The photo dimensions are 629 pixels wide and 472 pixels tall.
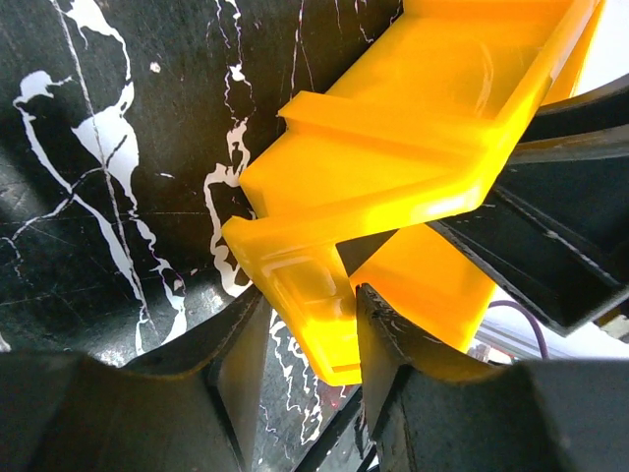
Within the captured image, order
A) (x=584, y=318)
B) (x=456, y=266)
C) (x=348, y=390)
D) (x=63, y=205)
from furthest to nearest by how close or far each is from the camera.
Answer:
(x=348, y=390), (x=456, y=266), (x=584, y=318), (x=63, y=205)

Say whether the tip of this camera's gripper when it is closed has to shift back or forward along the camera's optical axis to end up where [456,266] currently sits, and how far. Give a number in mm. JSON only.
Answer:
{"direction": "forward", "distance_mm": 48}

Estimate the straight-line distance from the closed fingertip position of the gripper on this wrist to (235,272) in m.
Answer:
0.031

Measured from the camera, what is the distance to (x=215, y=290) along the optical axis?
0.146 metres

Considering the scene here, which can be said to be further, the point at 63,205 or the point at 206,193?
the point at 206,193

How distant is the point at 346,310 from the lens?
0.136 m

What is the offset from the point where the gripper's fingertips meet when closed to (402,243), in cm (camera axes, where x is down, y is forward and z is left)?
(-1.7, 6.5, -5.0)

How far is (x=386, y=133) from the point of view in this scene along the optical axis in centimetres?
11.3

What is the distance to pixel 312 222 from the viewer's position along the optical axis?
0.102 m

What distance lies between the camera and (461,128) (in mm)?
102

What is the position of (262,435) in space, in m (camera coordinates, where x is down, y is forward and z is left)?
(0.111, 0.215, 0.030)

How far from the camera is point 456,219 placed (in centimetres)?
13.9

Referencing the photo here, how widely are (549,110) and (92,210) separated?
0.160 meters

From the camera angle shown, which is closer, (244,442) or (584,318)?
(244,442)

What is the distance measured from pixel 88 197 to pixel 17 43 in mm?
35

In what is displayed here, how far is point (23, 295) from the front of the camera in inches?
3.63

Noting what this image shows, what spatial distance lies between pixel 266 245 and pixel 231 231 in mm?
12

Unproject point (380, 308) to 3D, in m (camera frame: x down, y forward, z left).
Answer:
(0.020, 0.111, -0.019)

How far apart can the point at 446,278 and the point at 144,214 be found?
0.481 feet

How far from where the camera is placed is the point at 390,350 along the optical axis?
0.081 meters

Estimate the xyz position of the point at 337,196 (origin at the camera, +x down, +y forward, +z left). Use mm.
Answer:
(-13, 111, -6)

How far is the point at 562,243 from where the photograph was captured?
4.89 inches

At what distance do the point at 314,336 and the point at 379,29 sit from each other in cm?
13.9

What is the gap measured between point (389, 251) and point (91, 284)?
0.150 metres

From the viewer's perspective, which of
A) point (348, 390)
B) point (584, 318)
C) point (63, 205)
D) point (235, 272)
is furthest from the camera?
point (348, 390)

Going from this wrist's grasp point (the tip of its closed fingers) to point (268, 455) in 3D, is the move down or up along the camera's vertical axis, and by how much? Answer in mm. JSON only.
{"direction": "down", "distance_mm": 112}

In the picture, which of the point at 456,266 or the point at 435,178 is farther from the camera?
the point at 456,266
